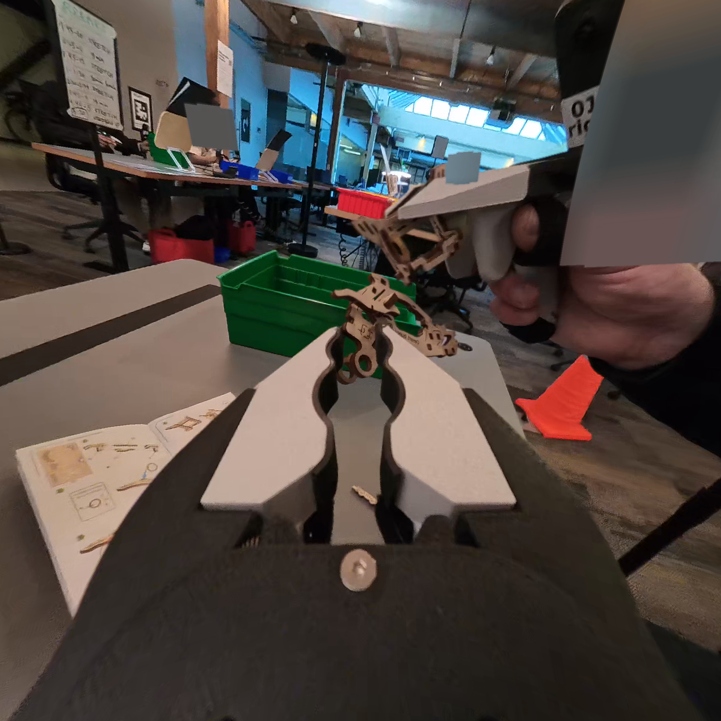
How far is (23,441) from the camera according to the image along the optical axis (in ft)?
0.850

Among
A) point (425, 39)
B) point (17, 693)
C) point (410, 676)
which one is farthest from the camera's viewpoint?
point (425, 39)

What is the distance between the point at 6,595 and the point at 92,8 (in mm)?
8453

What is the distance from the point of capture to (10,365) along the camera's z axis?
1.083ft

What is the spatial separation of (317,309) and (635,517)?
1.593 metres

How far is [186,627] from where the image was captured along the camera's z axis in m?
0.043

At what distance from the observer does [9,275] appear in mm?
1875

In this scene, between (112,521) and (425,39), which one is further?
(425,39)

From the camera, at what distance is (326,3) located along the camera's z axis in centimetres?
318.8

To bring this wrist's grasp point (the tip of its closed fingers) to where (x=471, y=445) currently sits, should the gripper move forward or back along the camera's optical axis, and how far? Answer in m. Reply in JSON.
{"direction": "back", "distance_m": 0.076}

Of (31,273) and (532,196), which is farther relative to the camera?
(31,273)

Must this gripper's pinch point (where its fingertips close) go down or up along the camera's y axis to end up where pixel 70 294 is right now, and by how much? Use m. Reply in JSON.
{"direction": "up", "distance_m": 0.091}

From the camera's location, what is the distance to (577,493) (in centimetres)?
127.6

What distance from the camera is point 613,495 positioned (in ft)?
4.306

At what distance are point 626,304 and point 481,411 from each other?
0.533 ft

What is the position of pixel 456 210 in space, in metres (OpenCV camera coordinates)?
(0.047, -0.073, 0.148)

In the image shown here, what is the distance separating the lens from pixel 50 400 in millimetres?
300

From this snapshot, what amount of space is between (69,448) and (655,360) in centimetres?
43.4

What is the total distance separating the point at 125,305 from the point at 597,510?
5.492 ft

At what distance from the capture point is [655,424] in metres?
1.925

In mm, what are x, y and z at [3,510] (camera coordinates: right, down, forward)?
(-251, 105, 213)

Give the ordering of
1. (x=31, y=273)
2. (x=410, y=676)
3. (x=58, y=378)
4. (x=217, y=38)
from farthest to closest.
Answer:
(x=217, y=38) > (x=31, y=273) > (x=58, y=378) > (x=410, y=676)

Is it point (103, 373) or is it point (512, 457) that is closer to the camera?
point (512, 457)

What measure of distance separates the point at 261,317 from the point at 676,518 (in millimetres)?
802

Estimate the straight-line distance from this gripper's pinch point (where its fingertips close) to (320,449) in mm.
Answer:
86

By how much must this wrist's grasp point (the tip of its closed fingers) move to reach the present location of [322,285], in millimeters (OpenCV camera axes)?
(-74, -131, 441)

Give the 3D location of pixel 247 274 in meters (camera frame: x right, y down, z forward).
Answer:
(-0.181, -0.138, 0.483)
